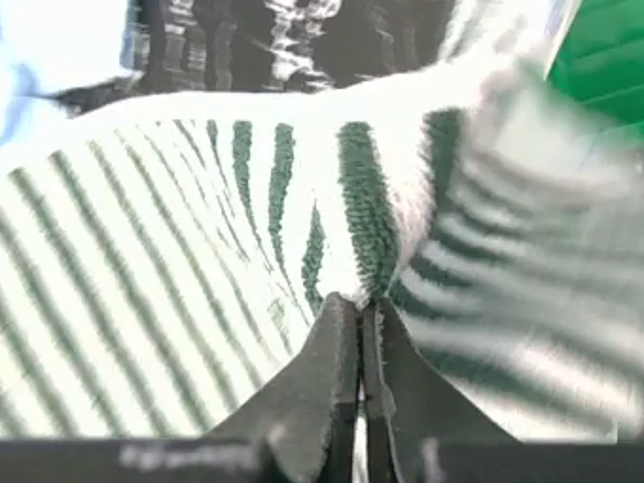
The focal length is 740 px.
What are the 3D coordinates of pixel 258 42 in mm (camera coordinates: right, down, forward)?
(-47, -149, 554)

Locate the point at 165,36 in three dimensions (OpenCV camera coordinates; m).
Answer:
(-0.127, -0.168, 0.610)

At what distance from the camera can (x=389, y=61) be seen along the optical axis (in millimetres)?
489

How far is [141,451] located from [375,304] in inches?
4.06

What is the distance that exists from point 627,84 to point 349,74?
0.187 m

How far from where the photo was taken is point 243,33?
0.563 meters

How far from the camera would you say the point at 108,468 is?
0.113 ft

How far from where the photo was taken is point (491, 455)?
3.4 cm

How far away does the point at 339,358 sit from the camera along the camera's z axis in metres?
0.107

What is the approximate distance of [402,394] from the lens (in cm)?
9.3

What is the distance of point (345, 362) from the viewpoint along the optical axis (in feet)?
0.350

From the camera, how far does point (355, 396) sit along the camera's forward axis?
95 millimetres

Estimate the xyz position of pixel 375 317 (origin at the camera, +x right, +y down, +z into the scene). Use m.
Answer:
(0.009, 0.013, 0.129)

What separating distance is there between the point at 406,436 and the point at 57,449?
0.165 ft

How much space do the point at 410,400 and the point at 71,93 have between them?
0.643 m

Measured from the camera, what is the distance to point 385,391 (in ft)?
0.312
